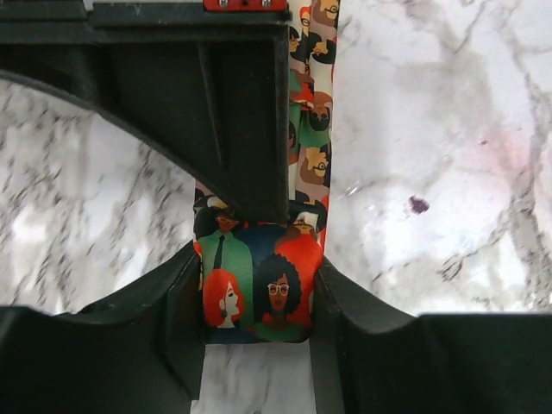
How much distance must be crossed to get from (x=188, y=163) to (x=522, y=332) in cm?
9.5

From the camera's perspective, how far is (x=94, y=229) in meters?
0.155

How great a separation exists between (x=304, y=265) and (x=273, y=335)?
1.00 inches

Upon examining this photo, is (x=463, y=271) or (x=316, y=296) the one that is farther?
(x=463, y=271)

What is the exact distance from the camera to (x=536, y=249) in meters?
0.161

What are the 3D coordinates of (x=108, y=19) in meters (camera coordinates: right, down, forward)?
(-0.041, -0.046, 0.081)

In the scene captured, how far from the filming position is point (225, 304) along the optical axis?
0.107 m

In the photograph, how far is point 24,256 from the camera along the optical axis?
15.2cm

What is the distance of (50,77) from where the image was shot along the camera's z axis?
0.308 feet

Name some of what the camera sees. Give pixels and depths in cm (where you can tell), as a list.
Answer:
- small roll (260, 289): 10.7 cm
- tie (312, 129)

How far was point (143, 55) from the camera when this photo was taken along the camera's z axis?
9.1 cm

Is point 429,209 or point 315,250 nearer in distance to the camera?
point 315,250

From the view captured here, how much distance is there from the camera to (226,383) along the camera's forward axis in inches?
5.68

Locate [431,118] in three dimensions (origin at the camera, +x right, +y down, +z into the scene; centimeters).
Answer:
(7.9, -4.8, 17.2)

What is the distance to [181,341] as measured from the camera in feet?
0.287

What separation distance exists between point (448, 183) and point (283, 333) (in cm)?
11.3

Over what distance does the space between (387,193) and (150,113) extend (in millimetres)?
113

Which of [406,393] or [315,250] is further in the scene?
[315,250]
